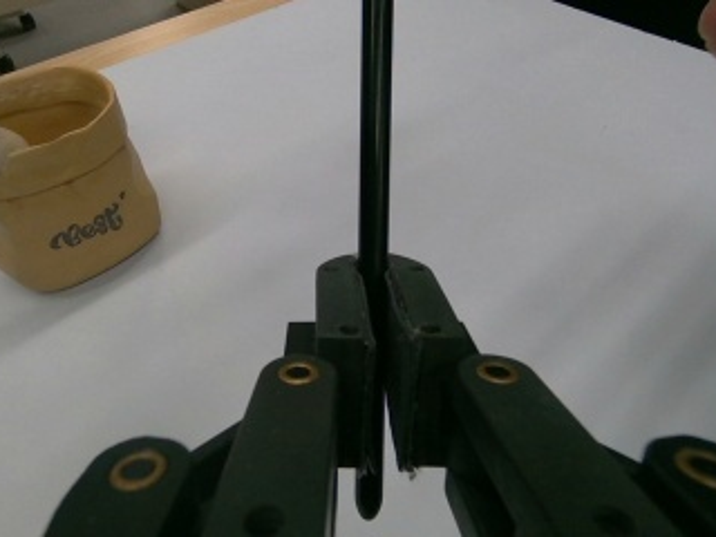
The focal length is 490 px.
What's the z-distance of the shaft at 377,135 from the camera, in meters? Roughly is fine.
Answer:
0.08 m
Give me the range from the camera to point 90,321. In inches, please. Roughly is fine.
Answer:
9 in
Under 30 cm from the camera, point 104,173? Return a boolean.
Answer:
True
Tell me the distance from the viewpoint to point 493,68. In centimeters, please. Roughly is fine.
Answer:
37 cm
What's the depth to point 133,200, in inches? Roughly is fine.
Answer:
9 in
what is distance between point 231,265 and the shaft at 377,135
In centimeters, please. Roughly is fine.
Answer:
18 cm
